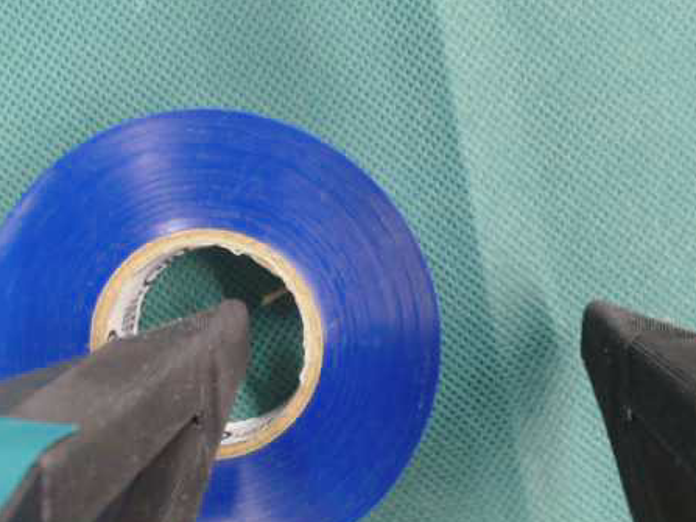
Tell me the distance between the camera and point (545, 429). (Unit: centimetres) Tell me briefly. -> Depth: 17.5 centimetres.
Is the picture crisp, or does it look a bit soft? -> The picture looks a bit soft, with fine details slightly blurred.
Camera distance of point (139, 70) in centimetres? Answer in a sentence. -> I'd estimate 17.6 centimetres.
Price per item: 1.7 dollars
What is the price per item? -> 1.7 dollars
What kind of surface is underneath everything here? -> It is a green, fabric-like surface with a fine dotted texture.
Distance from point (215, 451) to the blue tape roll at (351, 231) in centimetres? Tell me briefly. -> Close to 4.1 centimetres.
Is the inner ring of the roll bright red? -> No, it's tan cardboard.
